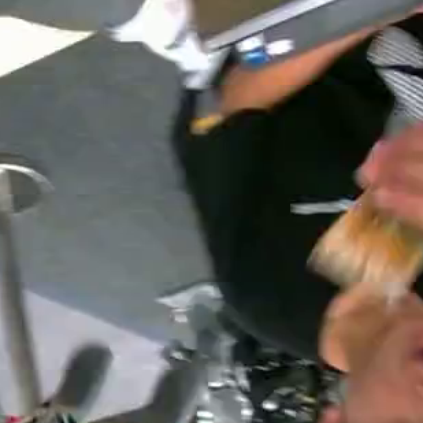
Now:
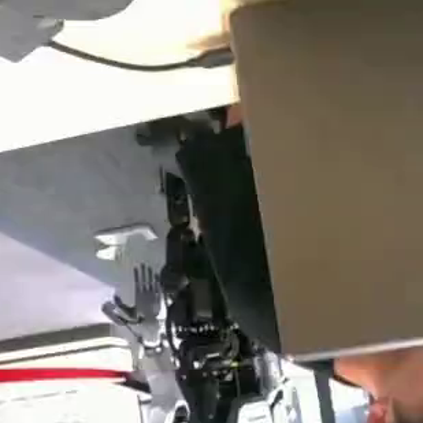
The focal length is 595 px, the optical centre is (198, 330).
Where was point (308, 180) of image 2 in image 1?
out of view
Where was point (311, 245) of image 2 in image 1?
out of view
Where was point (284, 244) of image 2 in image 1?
out of view
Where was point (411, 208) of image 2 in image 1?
out of view
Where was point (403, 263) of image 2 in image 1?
out of view
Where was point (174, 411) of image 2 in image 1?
out of view
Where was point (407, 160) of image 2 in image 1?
out of view
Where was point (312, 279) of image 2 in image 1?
out of view
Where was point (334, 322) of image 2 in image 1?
out of view
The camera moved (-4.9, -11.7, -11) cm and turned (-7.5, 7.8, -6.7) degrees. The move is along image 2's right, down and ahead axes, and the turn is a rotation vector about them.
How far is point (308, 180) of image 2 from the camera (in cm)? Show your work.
Match in image 1: out of view, so can't triangulate
Estimated depth ≈ 30.7 cm
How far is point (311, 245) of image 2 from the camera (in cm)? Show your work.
Match in image 1: out of view, so can't triangulate
Estimated depth ≈ 29.1 cm
